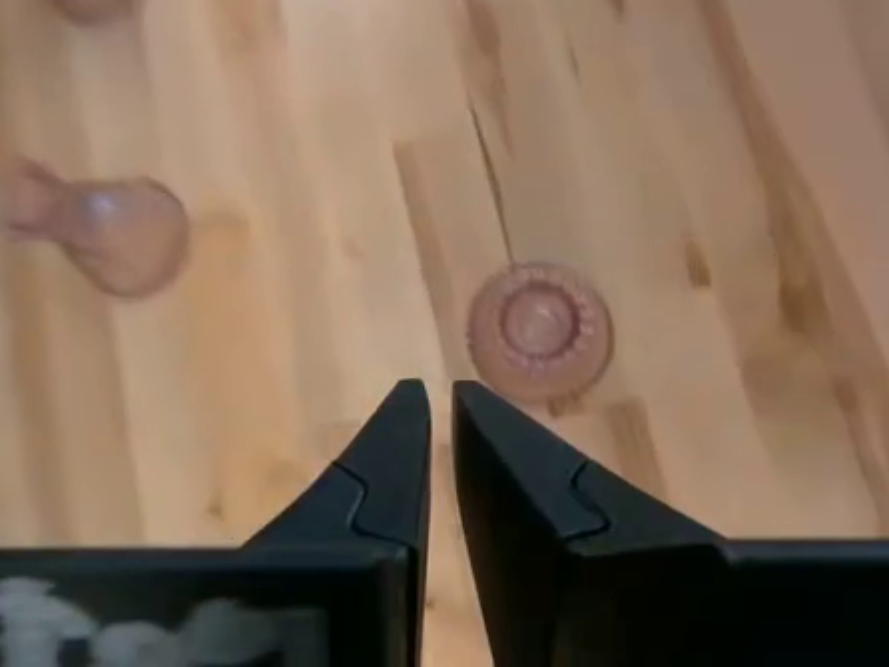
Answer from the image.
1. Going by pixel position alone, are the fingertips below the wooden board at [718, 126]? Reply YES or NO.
YES.
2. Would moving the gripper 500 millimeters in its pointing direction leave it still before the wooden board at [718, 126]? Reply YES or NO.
NO.
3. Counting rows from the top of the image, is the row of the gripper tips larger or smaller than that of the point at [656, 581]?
Smaller.
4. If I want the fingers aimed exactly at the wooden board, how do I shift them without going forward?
145 millimeters right; 27 millimeters up.
